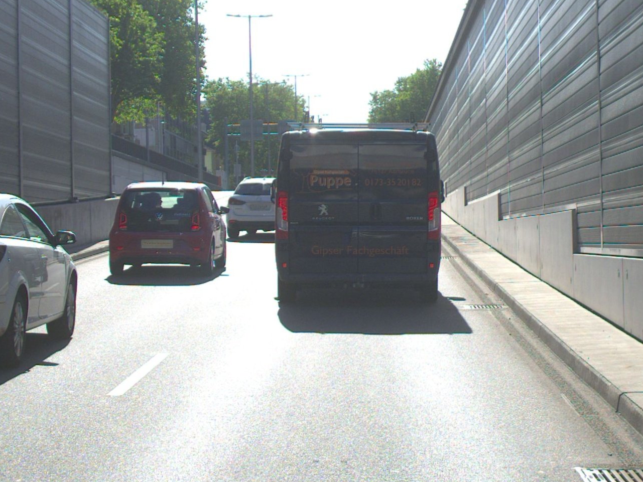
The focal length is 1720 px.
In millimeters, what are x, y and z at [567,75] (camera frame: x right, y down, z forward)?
(3152, -2104, 21929)

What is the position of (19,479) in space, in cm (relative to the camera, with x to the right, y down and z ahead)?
(-154, 121, 886)

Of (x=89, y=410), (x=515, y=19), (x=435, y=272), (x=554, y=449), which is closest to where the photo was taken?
(x=554, y=449)

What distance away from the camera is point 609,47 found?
700 inches

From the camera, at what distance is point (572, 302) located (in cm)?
1934

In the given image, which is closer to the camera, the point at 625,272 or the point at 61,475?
the point at 61,475

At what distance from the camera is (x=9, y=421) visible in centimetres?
1095

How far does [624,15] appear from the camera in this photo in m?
16.6

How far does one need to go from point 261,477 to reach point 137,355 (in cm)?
604

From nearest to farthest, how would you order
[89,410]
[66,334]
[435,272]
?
[89,410]
[66,334]
[435,272]

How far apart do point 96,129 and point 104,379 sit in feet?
74.7

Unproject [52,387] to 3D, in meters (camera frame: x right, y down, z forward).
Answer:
(-1.98, 1.07, 12.74)

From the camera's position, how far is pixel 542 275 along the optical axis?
942 inches

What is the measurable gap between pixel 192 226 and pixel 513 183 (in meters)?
8.16

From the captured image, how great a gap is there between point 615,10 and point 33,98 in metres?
14.7

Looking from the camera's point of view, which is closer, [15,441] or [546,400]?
[15,441]

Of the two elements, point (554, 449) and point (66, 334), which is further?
point (66, 334)

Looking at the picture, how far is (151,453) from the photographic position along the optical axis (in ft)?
32.1

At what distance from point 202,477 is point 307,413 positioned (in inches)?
97.4

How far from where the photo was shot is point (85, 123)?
3440cm

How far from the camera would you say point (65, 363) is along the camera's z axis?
47.1ft

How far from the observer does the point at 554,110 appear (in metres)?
23.6

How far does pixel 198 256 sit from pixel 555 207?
575 centimetres
